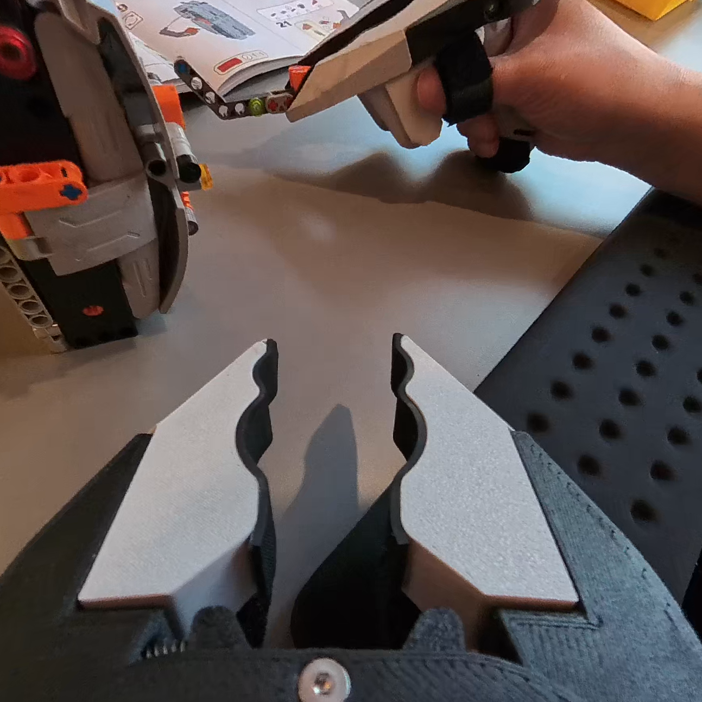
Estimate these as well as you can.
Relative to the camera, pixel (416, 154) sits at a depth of 29.0 centimeters.
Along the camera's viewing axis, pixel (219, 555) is 6.6 centimeters out.
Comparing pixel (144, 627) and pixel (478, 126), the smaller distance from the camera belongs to pixel (144, 627).
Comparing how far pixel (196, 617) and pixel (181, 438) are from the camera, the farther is pixel (181, 438).
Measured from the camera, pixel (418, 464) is 8.4 centimeters away.
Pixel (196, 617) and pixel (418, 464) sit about 4.6 centimeters from each other.
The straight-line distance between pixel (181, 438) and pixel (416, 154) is 25.6 centimeters.
